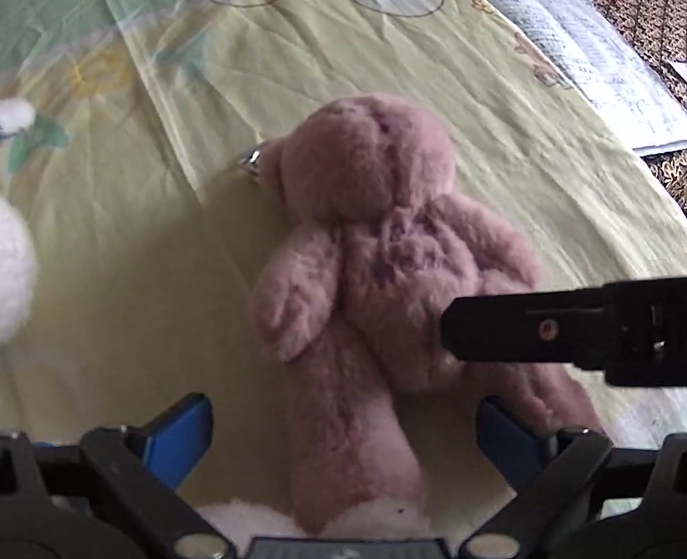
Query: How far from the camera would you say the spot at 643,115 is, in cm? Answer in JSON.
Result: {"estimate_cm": 43.3}
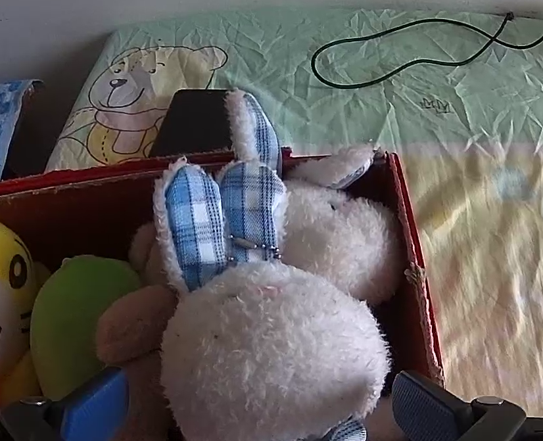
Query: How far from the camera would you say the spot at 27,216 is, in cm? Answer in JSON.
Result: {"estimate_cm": 26.0}
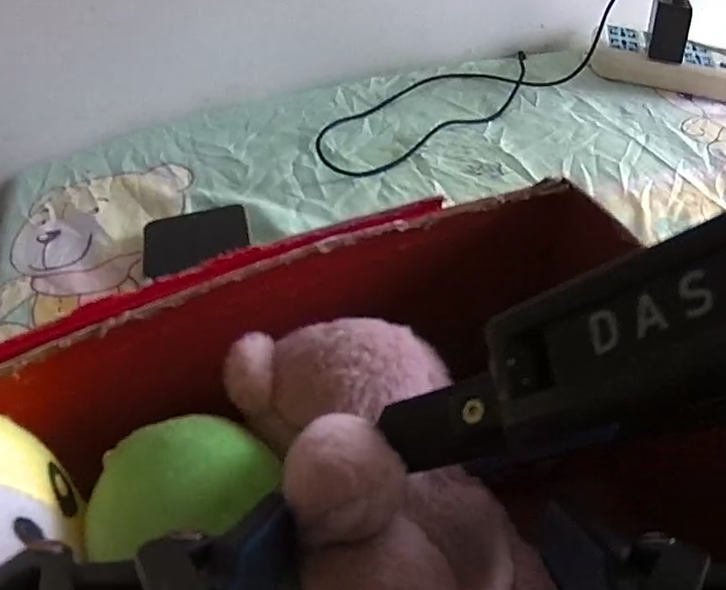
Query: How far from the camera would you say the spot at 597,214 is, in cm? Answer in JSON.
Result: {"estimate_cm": 22.7}
